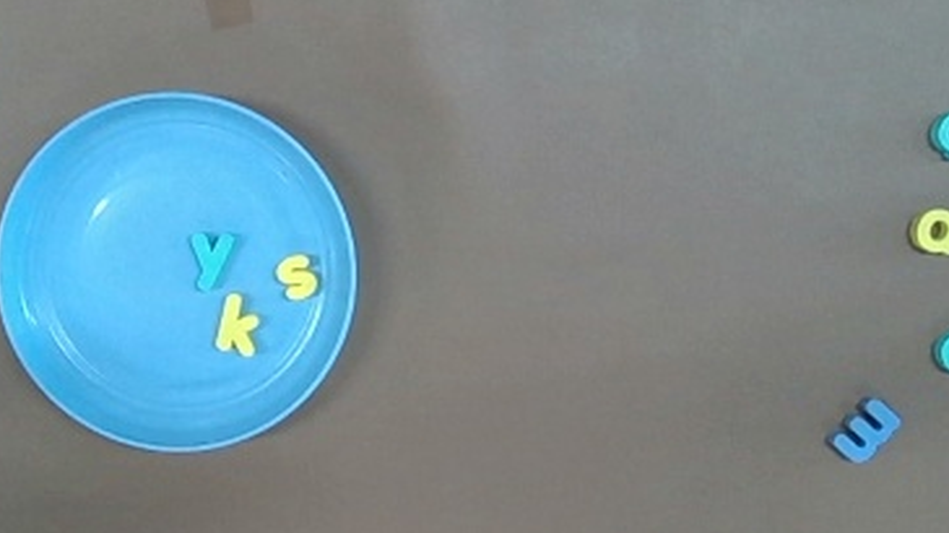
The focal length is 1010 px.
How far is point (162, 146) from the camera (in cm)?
55.6
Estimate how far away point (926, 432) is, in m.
0.584
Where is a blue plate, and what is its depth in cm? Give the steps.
Position in the image: (113, 315)
Edges: (48, 144), (303, 399)
Span in the image = √((303 - 48)² + (399 - 144)²) = 361 px
Real span ≈ 19.7 cm
Depth = focal length · real span / span in the image = 1010 · 19.7 / 361 = 55.1 cm
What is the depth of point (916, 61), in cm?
55.4
